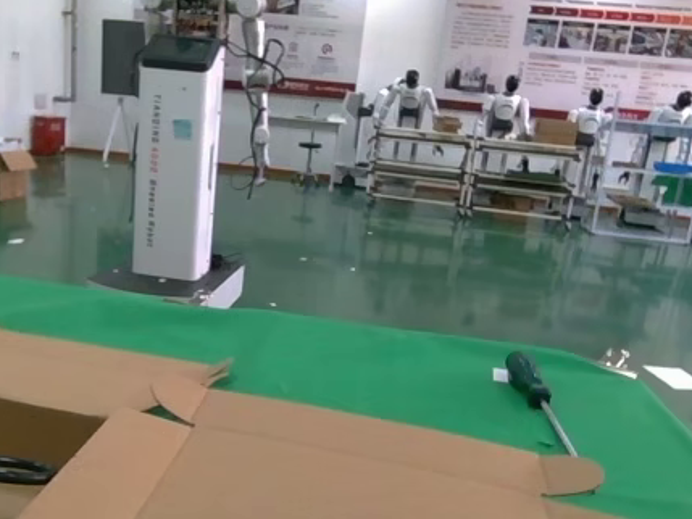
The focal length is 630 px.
### Based on this photo, what's the distance between pixel (x=158, y=141) and pixel (x=126, y=213), in meters?
2.65 meters

### Based on this photo, what's the distance between pixel (x=507, y=187) and pixel (x=373, y=70), in meters?
1.81 meters

### Based on this photo, what's the distance between pixel (x=341, y=506) and pixel (x=289, y=124), in meters?
6.47 meters

### i need the depth for pixel (x=158, y=141)
(Unit: meters)
2.43 meters

### Depth difference? pixel (x=507, y=187) vs. pixel (x=341, y=506). (Unit: meters)
5.75 meters

